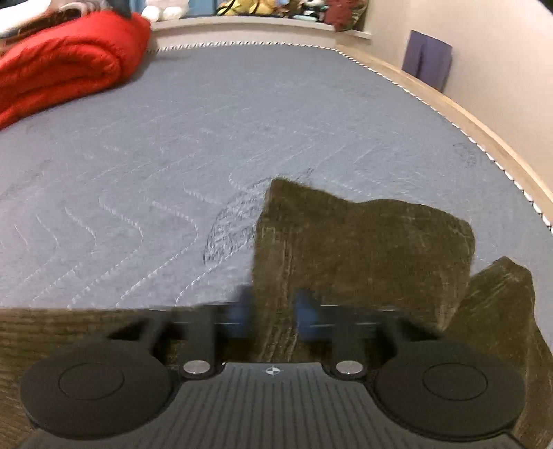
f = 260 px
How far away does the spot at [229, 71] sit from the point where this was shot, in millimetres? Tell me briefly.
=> The camera is separated from the spot at [229, 71] by 604mm.
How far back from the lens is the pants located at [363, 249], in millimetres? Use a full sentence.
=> The camera sees the pants located at [363, 249] at a depth of 183mm.
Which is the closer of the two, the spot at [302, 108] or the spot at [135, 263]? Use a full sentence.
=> Of the spot at [302, 108] and the spot at [135, 263], nearest the camera position is the spot at [135, 263].
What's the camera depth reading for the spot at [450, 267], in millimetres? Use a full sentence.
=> The z-distance from the camera to the spot at [450, 267] is 170mm.
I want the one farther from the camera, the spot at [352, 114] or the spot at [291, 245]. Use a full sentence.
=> Of the spot at [352, 114] and the spot at [291, 245], the one sitting further away is the spot at [352, 114].
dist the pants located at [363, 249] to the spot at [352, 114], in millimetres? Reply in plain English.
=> Straight-line distance, the pants located at [363, 249] to the spot at [352, 114]: 352mm.
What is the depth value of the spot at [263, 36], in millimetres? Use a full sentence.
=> Along the camera's viewing axis, the spot at [263, 36] is 974mm out.
